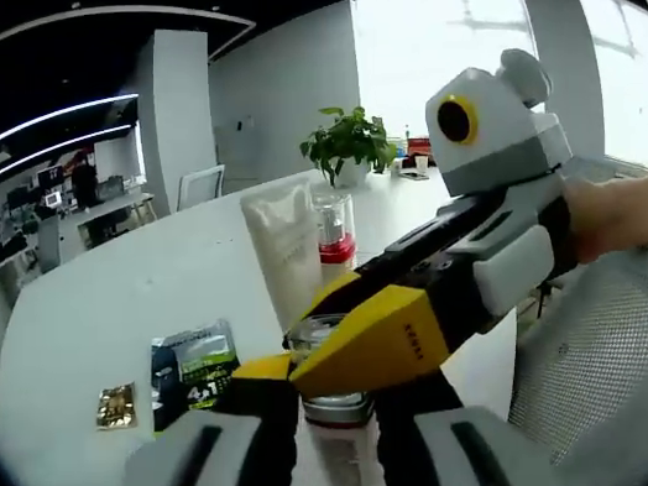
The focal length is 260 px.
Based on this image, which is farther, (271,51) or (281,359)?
(271,51)

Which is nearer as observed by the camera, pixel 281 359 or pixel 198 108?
pixel 281 359

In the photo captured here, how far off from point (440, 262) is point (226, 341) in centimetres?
28.6

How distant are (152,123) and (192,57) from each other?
89.9 centimetres

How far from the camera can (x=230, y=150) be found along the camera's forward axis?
3.389 meters

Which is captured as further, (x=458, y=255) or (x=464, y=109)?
(x=464, y=109)

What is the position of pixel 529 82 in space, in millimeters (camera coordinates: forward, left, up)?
(84, -107, 83)

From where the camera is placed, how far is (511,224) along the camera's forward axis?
7.4 centimetres

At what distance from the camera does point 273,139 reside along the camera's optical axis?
2.970 m

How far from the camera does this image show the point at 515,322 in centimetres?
24.4

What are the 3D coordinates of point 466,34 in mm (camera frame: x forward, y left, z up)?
(1486, -1249, 1848)

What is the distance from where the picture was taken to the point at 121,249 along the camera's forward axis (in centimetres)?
66.5

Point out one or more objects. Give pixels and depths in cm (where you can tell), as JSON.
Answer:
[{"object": "white table", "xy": [97, 318]}, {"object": "white Revitalift tube", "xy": [283, 245], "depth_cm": 15.9}, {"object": "dark green sachet", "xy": [196, 369], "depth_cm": 24.5}, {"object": "gold sachet", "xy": [116, 406]}, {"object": "potted plant", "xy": [350, 140], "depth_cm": 92.0}, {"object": "red-based pump bottle", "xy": [334, 233], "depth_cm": 20.7}]

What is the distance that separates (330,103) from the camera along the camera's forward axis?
245.6cm

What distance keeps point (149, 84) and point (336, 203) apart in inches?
121.98

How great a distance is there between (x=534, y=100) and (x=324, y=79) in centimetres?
283.3

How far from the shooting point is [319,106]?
2.532 m

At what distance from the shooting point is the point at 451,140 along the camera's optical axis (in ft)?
0.404
